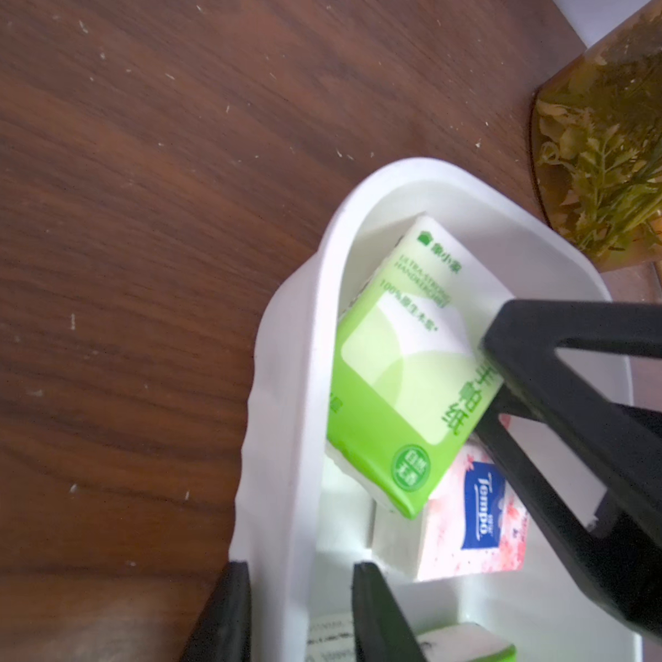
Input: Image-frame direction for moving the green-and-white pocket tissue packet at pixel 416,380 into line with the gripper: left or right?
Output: Left
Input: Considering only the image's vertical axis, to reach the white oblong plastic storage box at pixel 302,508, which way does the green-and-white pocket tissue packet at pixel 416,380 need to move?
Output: Down
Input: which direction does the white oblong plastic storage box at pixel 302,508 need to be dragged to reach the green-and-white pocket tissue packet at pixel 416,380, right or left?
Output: Right
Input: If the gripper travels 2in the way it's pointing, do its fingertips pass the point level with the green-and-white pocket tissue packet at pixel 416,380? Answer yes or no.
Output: Yes
